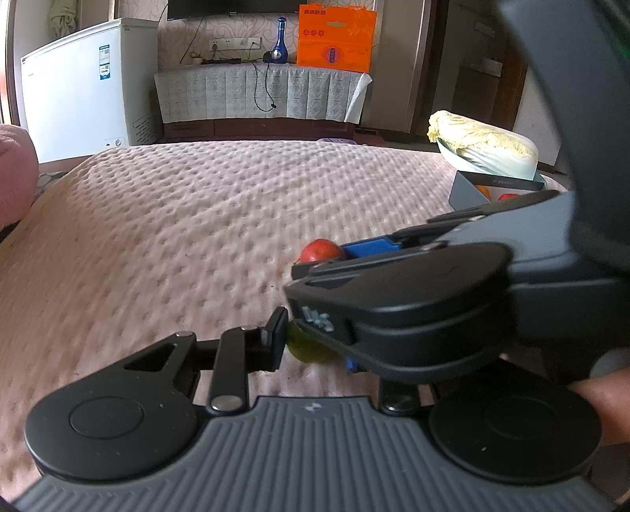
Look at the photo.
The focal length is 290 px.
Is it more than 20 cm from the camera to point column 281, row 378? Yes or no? No.
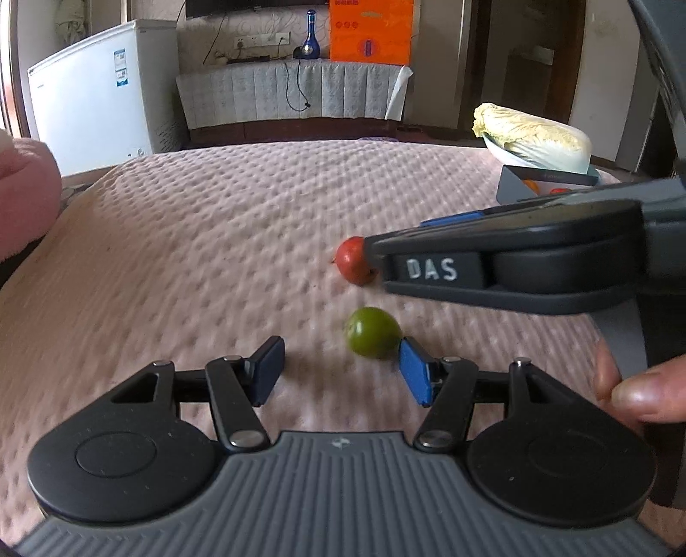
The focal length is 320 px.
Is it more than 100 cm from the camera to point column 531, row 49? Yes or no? Yes.
